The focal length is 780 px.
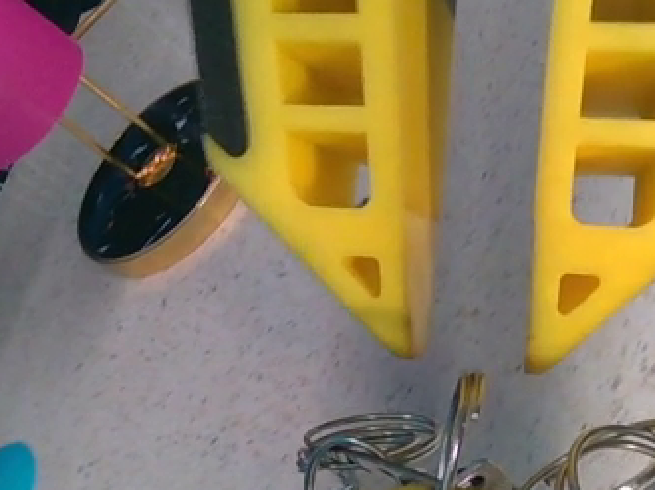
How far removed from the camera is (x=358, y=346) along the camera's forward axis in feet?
1.26

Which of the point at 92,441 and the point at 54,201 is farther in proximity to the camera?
the point at 54,201

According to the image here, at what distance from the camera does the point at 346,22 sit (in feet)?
0.30

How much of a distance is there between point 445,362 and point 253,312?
138mm

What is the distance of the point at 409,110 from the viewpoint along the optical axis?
0.321ft

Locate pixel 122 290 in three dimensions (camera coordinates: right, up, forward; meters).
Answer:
(-0.136, -0.031, 0.540)

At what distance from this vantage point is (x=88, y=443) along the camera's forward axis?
18.81 inches

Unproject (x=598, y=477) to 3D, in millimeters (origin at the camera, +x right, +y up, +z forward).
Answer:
(101, -87, 276)

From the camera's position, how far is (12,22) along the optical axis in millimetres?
368

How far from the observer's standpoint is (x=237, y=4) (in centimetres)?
9.3

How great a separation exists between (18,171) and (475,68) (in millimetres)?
484

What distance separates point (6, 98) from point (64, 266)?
25.5 cm

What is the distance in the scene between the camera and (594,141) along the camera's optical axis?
3.37 inches

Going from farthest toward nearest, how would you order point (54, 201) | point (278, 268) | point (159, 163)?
1. point (54, 201)
2. point (159, 163)
3. point (278, 268)

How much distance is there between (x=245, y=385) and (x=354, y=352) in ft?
0.23

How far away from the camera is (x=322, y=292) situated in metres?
0.42

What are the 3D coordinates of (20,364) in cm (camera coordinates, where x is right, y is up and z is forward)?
(-21.4, -8.4, 57.2)

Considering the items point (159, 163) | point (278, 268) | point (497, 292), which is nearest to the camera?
point (497, 292)

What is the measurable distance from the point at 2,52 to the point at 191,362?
0.19m

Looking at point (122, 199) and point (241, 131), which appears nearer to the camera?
point (241, 131)

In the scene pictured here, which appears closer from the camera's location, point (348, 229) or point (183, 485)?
point (348, 229)

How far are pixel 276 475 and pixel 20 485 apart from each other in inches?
8.03

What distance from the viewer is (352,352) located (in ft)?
1.26
